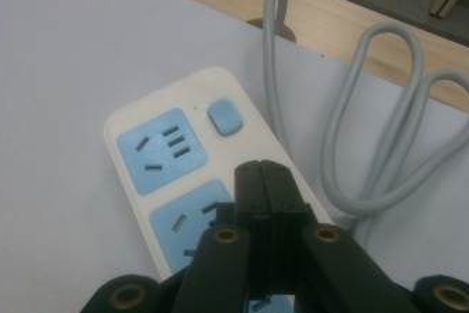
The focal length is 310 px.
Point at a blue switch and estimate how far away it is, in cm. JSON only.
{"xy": [225, 117], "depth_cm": 14.4}
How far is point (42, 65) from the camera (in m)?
0.196
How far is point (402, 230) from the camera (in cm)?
16.2
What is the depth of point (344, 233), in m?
0.072
